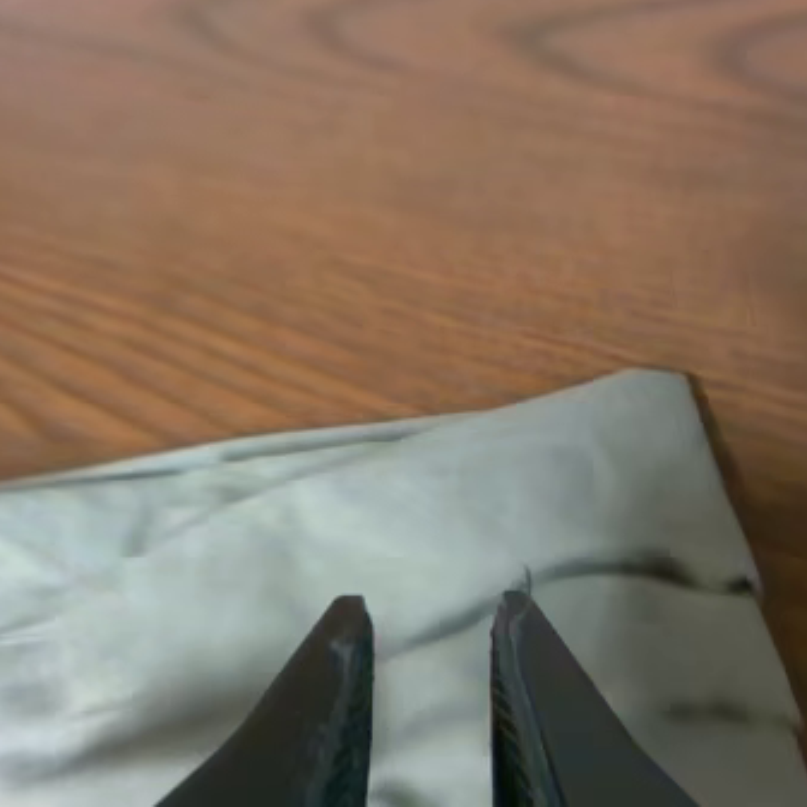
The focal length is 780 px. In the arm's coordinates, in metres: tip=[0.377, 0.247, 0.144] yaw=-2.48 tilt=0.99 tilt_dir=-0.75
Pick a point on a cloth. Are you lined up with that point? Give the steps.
Cloth: pixel (10, 642)
Going straight down, the gripper lands at: (558, 760)
Gap right in the picture ≈ -0.172 m
Gap up in the picture ≈ 0.034 m
Picture right, in the arm's axes = (cos(yaw), sin(yaw)) = (cos(-2.48), sin(-2.48)) = (-0.789, -0.614)
Picture up, in the arm's axes = (-sin(yaw), cos(yaw)) = (0.614, -0.789)
Move = gap right × picture right + gap up × picture up = -0.172 × (-0.789, -0.614) + 0.034 × (0.614, -0.789) = (0.157, 0.079) m
New position = tip + move = (0.377, 0.247) + (0.157, 0.079) = (0.534, 0.326) m
Distance to move = √(0.157² + 0.079²) = 0.176 m
Lined up (within 0.02 m)? 0.176 ≥ 0.02, so no
